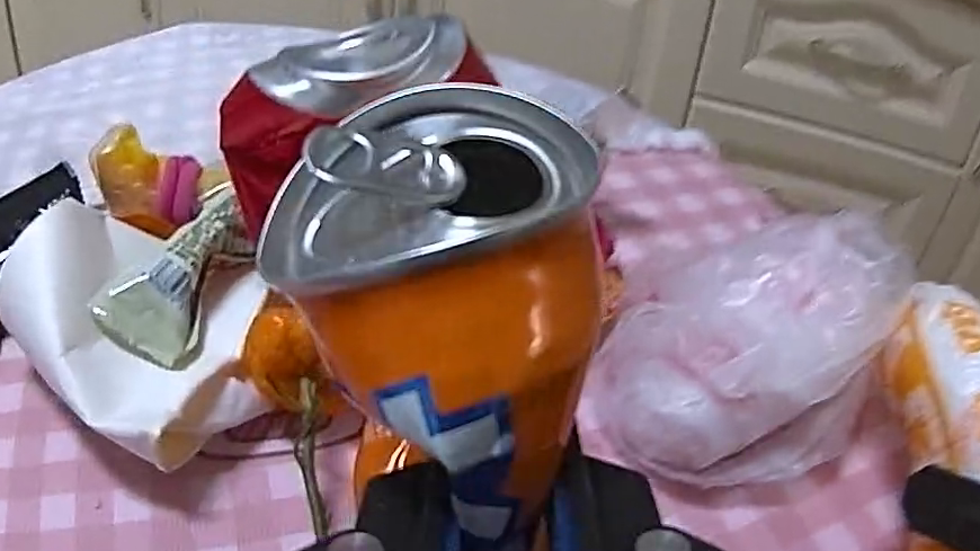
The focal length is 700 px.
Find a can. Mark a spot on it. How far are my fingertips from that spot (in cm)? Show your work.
Where the fingertips would meet: pixel (497, 422), depth ≈ 13.1 cm
Can: pixel (314, 85), depth ≈ 18.4 cm
Ahead = object depth − fingertip depth = 18.4 − 13.1 = 5.3 cm
Right of the fingertips ≈ -5.1 cm
Down from the fingertips ≈ -7.8 cm
Total distance = √(ahead² + right² + down²) = √(5.3² + (-5.1)² + (-7.8)²) = 10.7 cm
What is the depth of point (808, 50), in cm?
78.4
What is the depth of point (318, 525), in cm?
17.1
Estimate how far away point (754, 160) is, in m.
0.89
